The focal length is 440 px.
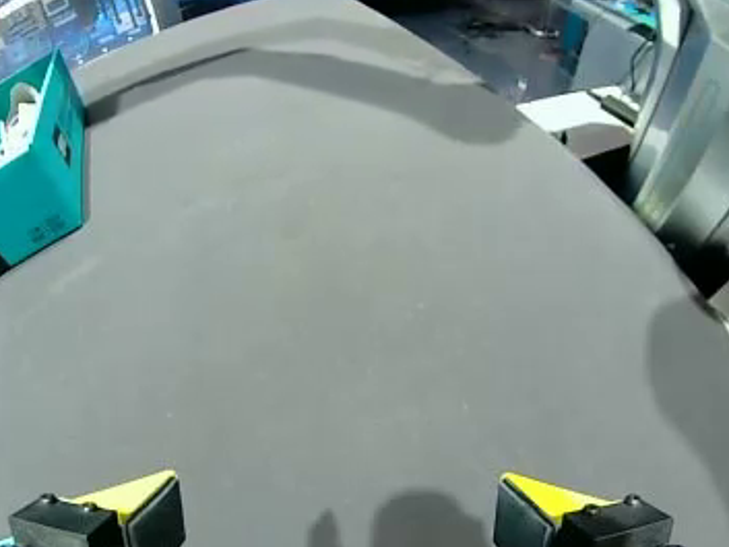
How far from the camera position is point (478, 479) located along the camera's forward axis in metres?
0.30

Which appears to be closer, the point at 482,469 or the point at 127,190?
the point at 482,469

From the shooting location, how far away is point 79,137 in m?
0.57

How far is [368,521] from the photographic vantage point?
285mm

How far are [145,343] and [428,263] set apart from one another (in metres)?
0.28

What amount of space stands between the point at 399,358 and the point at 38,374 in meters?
0.37

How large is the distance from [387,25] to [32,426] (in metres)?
0.85

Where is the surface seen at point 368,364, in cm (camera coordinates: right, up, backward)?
(0.3, -7.6, -36.0)

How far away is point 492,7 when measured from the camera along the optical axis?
9.156 feet

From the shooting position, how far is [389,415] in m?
0.33

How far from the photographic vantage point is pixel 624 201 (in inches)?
32.22

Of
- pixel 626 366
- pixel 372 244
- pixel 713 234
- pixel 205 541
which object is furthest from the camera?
pixel 713 234

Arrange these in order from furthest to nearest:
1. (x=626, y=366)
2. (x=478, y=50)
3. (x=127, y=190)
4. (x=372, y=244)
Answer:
(x=478, y=50), (x=127, y=190), (x=372, y=244), (x=626, y=366)

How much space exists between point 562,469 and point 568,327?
134 mm

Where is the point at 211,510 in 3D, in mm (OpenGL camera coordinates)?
(-120, -182, -289)

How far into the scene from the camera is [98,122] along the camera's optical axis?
24.53 inches

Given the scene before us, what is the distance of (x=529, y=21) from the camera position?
2.65 m

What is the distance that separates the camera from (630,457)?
299mm

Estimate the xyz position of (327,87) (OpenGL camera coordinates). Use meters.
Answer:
(-0.055, 0.281, -0.615)

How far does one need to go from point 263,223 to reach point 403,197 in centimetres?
15.4

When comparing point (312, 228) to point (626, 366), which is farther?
point (312, 228)

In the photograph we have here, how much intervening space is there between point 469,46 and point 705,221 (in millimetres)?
2091
